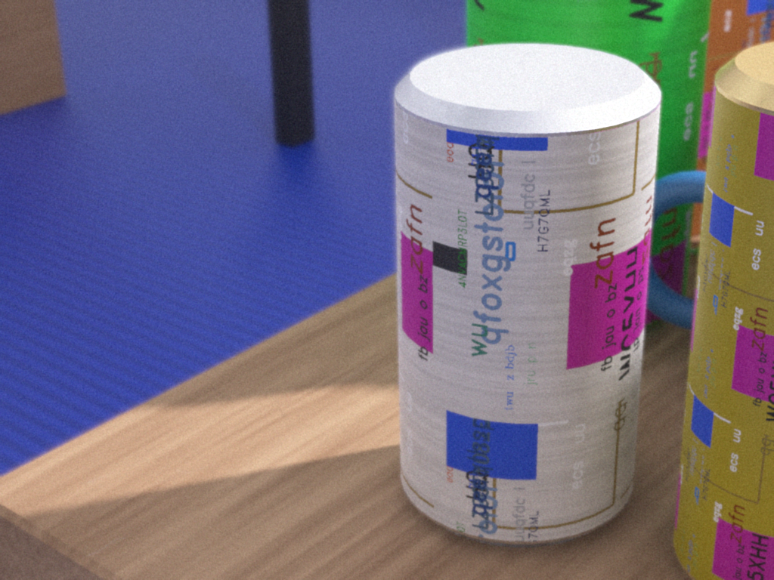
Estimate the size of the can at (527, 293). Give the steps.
Actual size: about 13.3 cm
Opposite edges: (527, 44), (527, 547)
Size in pixels = 547 - 44 = 503 px
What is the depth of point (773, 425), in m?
0.304
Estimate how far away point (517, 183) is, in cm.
30.9
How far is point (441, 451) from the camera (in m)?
0.350
